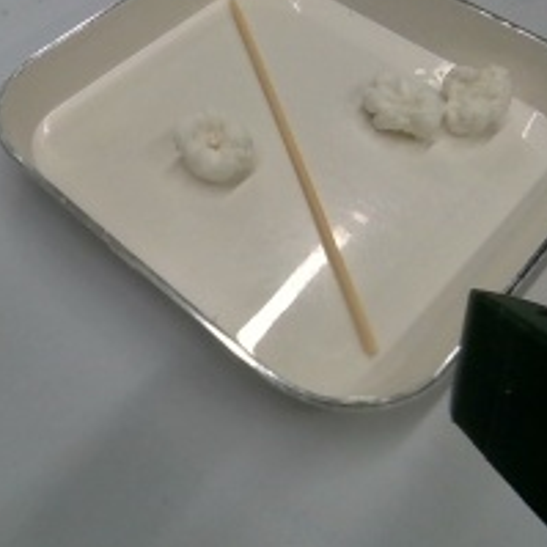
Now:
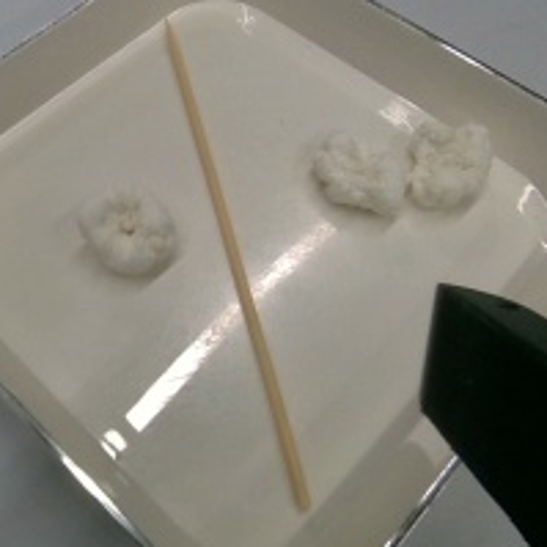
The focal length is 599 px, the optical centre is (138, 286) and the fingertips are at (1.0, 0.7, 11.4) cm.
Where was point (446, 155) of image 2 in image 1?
[474, 89]
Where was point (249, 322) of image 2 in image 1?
[317, 219]
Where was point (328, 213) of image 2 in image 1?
[377, 138]
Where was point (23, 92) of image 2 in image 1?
[115, 44]
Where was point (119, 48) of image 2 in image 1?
[192, 14]
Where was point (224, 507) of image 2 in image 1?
[306, 354]
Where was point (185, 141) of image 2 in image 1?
[253, 85]
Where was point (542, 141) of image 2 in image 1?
out of view
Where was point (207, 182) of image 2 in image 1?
[274, 115]
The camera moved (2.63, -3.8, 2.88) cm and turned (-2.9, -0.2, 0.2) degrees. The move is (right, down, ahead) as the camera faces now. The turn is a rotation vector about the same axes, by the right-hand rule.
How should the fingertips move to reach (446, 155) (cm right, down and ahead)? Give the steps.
In image 1: (474, 89)
Lens distortion: small
Corrected for the turn = (474, 89) rotated by (2.9, 0.2, -0.2) degrees = (482, 53)
Disparity in y = 53 - 155 = -102 px
Pixels from centre = 53 - 286 = -233 px
Depth = (focal length * move down - pixels from centre * move ahead) / disparity = (599 * (-3.8) - (-233) * 2.88) / (-102) = (-2276.2 - (-671.04)) / (-102) = -1605.16 / (-102) = 15.7 cm
Right of the camera = (x - centre x) * depth / focal length = (446 - 138) * 15.7 / 599 = 8.1 cm
Down from the camera = (y - centre y) * depth / focal length = (155 - 286) * 15.7 / 599 = -3.4 cm
From the fingertips = (right, down, depth) - fingertips = (8.1, -3.4, 15.7) - (1.0, 0.7, 11.4) = (7.1, -4.1, 4.3) cm
Is that point where the fingertips would close? no
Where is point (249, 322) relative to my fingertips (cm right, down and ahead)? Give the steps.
In image 1: (317, 219)
Lens distortion: small
Corrected for the turn = (317, 219) rotated by (2.9, 0.2, -0.2) degrees = (320, 187)
Disparity in y = 187 - 322 = -135 px
Pixels from centre = 187 - 286 = -99 px
Depth = (focal length * move down - pixels from centre * move ahead) / disparity = (599 * (-3.8) - (-99) * 2.88) / (-135) = (-2276.2 - (-285.12)) / (-135) = -1991.08 / (-135) = 14.7 cm
Right of the camera = (x - centre x) * depth / focal length = (249 - 138) * 14.7 / 599 = 2.7 cm
Down from the camera = (y - centre y) * depth / focal length = (322 - 286) * 14.7 / 599 = 0.9 cm
From the fingertips = (right, down, depth) - fingertips = (2.7, 0.9, 14.7) - (1.0, 0.7, 11.4) = (1.7, 0.2, 3.3) cm
Is that point where the fingertips would close? no
